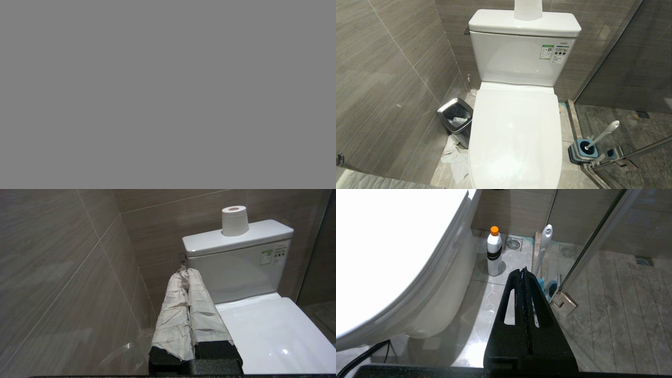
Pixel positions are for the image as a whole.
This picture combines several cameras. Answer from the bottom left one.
Question: Is the width of the paper roll at <234, 221> above 18 cm? True or false?
Answer: false

Question: Calculate the distance from the tank at <236, 267> to the paper roll at <234, 221>. Give it in cm. Tell me briefly.
Answer: That's roughly 18.9 cm.

